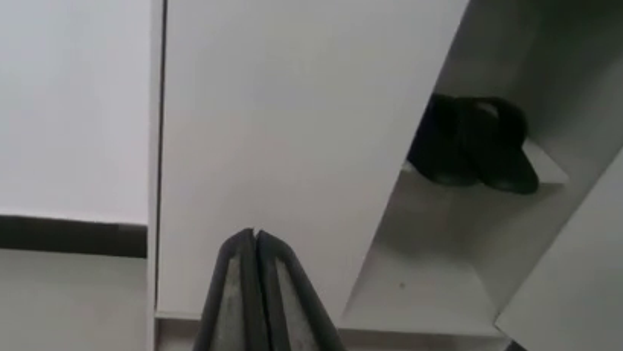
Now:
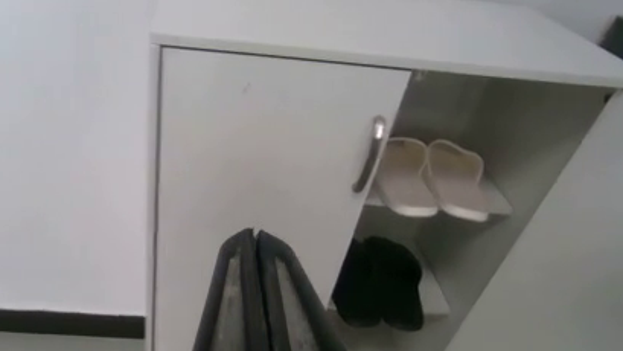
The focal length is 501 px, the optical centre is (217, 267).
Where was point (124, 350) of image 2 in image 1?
[121, 271]
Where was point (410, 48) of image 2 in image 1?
out of view
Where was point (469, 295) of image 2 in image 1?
[607, 142]
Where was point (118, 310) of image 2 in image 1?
[115, 217]
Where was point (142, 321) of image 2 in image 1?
[144, 232]
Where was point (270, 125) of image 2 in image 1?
out of view
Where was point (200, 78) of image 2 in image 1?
out of view
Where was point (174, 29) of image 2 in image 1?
out of view
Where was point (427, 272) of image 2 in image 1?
[525, 140]
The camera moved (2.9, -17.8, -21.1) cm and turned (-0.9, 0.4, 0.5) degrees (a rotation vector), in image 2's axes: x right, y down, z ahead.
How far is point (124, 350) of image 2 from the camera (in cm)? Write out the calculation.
Same point in image 1: (121, 271)
Lens distortion: small
With the camera's turn undone = (121, 271) rotated by (0.9, -0.4, -0.5) degrees = (117, 264)
Shift in y = 264 - 350 = -86 px
Pixels from centre = 264 - 267 = -3 px
Depth = (focal length * move down - pixels from centre * move ahead) / shift = (501 * (-17.8) - (-3) * (-21.1)) / (-86) = (-8917.8 - 63.3) / (-86) = -8981.1 / (-86) = 104.4 cm
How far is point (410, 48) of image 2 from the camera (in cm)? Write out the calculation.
Same point in image 1: out of view, so can't triangulate
Depth ~ 45.6 cm
